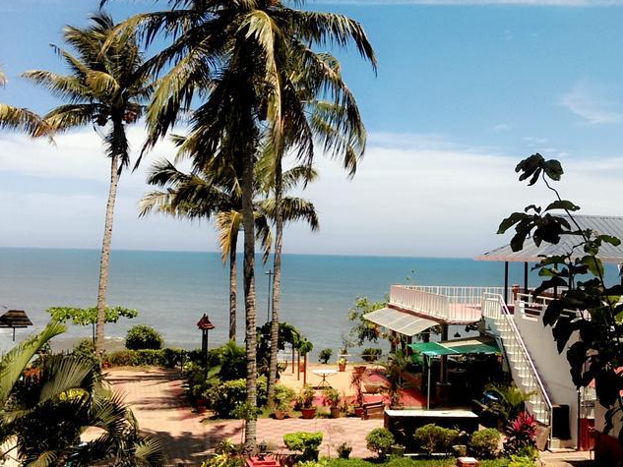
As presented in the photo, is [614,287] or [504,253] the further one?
[504,253]

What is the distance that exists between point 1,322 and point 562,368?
2129cm

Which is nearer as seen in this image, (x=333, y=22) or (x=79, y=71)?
(x=333, y=22)

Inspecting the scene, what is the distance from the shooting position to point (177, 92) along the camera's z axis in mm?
14272

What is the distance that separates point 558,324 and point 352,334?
96.0 feet

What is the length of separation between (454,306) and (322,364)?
407 inches

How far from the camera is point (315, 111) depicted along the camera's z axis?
23.6 m

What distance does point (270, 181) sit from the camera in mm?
25694

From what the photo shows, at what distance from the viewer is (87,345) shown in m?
28.3

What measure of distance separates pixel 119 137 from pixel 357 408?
40.8 ft

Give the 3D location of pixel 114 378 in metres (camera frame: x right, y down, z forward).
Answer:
(-7.92, 5.85, 27.28)

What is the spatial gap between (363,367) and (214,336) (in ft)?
174

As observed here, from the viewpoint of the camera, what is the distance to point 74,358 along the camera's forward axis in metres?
8.94

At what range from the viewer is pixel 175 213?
28.6 meters

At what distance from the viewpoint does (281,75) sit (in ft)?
47.4

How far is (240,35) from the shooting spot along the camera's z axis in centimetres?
1403

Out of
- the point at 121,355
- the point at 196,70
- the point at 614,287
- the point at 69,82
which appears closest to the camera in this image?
the point at 614,287

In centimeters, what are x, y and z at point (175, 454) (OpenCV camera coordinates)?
(-328, 538, 1627)

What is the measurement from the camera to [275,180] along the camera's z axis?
25244mm

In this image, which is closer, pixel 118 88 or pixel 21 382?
pixel 21 382

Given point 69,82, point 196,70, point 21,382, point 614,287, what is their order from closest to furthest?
point 614,287
point 21,382
point 196,70
point 69,82

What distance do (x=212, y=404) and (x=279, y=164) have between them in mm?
7578

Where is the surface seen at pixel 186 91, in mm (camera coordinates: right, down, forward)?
(-2711, -3088, 14794)
